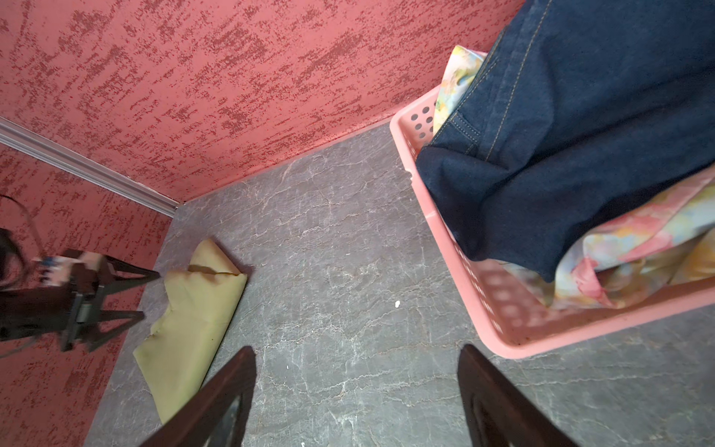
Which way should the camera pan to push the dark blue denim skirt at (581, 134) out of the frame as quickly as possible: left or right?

Left

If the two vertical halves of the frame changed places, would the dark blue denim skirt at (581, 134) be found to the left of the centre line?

Yes

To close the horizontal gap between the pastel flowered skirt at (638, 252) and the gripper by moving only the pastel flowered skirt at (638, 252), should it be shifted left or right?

Left

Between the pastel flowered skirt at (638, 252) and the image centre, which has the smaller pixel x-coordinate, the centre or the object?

The centre

